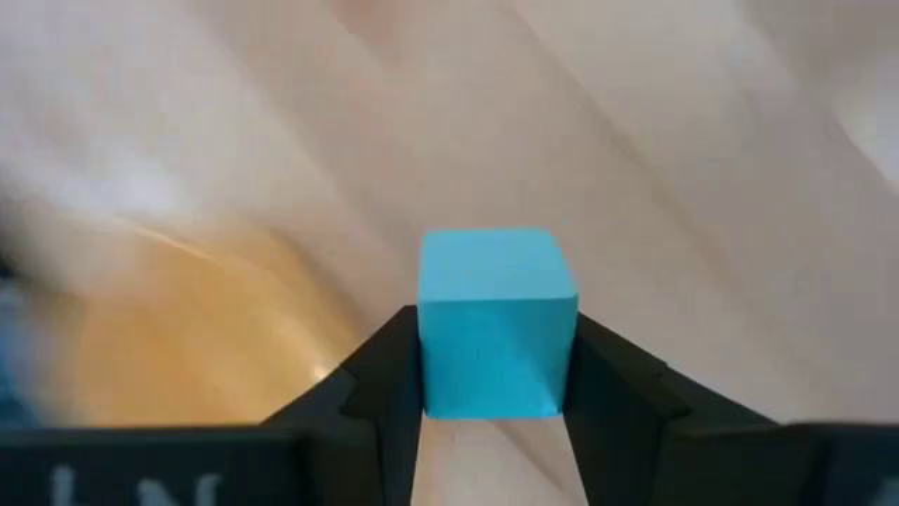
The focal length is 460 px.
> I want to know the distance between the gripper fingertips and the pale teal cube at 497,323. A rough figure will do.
It measures 3 cm.
